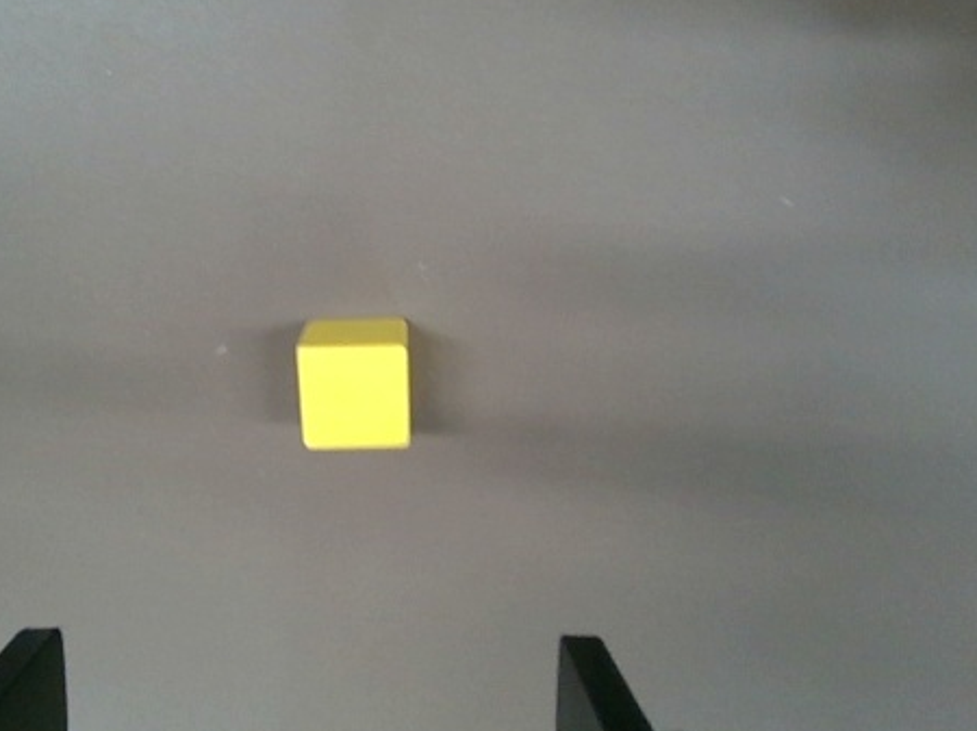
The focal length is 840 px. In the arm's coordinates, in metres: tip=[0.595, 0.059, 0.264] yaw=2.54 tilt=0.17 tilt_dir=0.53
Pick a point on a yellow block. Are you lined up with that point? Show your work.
Yellow block: at (352, 358)
Spot straight below the gripper: (382, 347)
Error right in the image ≈ -0.013 m
Error up in the image ≈ -0.005 m
Image right, in the arm's axes = (cos(yaw), sin(yaw)) = (cos(2.54), sin(2.54)) = (-0.824, 0.566)
Image up, in the arm's axes = (-sin(yaw), cos(yaw)) = (-0.566, -0.824)
Move = error right * image right + error up * image up = -0.013 * (-0.824, 0.566) + (-0.005) * (-0.566, -0.824) = (0.014, -0.003) m
Goal = tip + move = (0.595, 0.059) + (0.014, -0.003) = (0.609, 0.056) m
Distance to move = sqrt(0.014^2 + (-0.003)^2) = 0.014 m
Lined up (within 0.02 m)? 0.014 < 0.02, so yes
